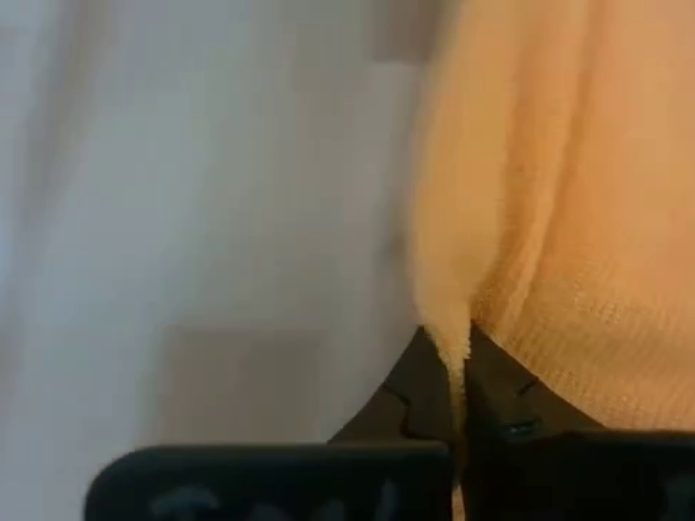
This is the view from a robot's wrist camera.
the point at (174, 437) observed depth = 10.7 centimetres
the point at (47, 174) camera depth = 11.3 centimetres
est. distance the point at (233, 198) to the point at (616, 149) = 9.0 centimetres
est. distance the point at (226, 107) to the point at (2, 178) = 5.4 centimetres
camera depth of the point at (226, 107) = 10.9 centimetres
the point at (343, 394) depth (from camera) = 10.5 centimetres
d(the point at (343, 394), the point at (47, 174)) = 8.4 centimetres
